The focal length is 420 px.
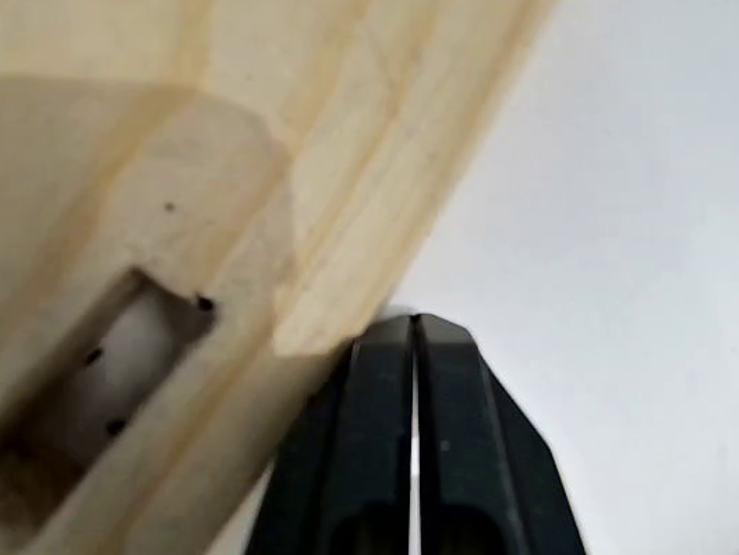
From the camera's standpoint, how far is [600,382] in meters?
0.10

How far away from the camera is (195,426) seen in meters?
0.07

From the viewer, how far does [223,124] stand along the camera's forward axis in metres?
0.09

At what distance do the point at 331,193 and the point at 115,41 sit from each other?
0.05m

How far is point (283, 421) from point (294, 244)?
3.2 cm

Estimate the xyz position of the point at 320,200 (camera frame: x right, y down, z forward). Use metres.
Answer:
(-0.009, -0.015, 0.083)

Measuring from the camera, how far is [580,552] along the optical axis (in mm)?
49

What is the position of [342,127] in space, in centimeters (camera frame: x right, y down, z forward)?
(-0.5, -2.9, 8.7)

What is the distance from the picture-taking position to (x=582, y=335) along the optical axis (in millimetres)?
97

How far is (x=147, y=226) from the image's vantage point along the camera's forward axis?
7.9cm

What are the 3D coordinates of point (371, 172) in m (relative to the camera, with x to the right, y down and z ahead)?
(0.001, -0.021, 0.086)

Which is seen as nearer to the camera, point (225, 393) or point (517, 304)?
point (225, 393)

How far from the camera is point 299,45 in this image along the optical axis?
8.9cm

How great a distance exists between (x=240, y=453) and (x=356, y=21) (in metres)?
0.09

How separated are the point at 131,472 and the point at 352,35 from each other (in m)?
0.09

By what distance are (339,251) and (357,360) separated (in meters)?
0.02

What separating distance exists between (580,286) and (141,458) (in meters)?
0.10

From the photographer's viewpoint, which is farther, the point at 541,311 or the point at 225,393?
the point at 541,311

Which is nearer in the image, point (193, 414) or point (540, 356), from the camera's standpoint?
point (193, 414)

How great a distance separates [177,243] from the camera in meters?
0.08

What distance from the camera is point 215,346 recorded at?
2.95 inches
